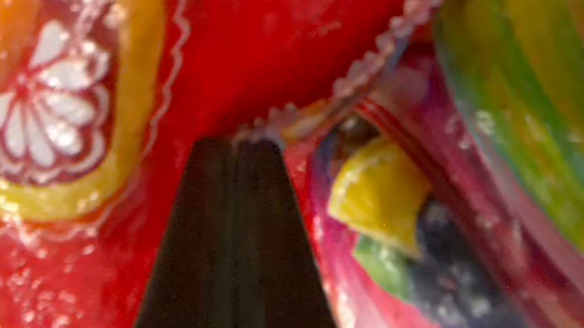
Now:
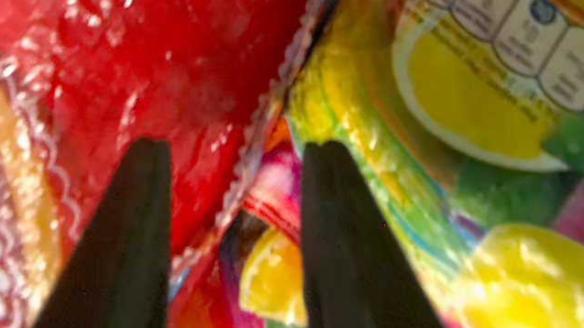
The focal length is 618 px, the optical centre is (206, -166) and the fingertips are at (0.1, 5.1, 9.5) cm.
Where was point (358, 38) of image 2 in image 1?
out of view
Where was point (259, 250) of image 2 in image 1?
[365, 157]
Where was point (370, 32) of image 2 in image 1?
out of view
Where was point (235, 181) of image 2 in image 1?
[373, 53]
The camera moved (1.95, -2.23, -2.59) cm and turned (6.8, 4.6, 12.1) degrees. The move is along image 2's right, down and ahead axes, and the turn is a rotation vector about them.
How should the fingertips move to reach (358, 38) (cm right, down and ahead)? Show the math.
In image 1: out of view, so can't triangulate
Estimated depth ≈ 11.9 cm
Right of the camera ≈ 2.9 cm
Down from the camera ≈ 3.7 cm
From the fingertips = (right, down, depth) - fingertips = (2.9, 3.7, 11.9) - (0.1, 5.1, 9.5) = (2.8, -1.4, 2.4) cm
Is that point where the fingertips would close? no
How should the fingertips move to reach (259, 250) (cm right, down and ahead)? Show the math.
In image 1: (365, 157)
Lens distortion: small
With the camera's turn undone = (365, 157) rotated by (-6.8, -4.6, -12.1) degrees = (397, 209)
Shift in x = 397 - 259 = 138 px
Pixels from centre = 397 - 206 = 191 px
Depth = (focal length × move right - pixels from centre × move ahead) / shift = (618 × 1.95 - 191 × (-2.59)) / 138 = (1205.1 - (-494.69)) / 138 = 1699.79 / 138 = 12.3 cm
Right of the camera ≈ 1.1 cm
Down from the camera ≈ 7.8 cm
From the fingertips = (right, down, depth) - fingertips = (1.1, 7.8, 12.3) - (0.1, 5.1, 9.5) = (1.0, 2.7, 2.8) cm
Is that point where the fingertips would close? no
